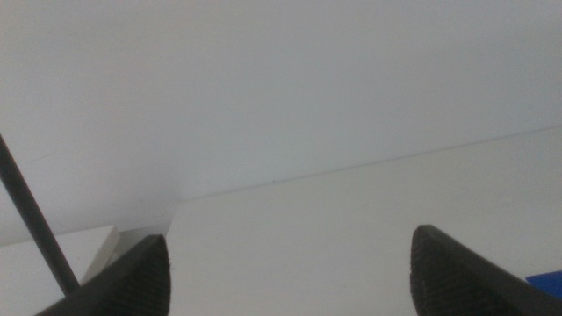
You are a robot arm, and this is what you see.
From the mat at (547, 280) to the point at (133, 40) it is 59 centimeters.
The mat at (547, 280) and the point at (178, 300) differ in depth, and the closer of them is the mat at (547, 280).
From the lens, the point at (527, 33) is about 58 centimeters away.
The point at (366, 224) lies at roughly 52 centimeters from the camera.
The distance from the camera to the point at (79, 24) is 57 centimeters.
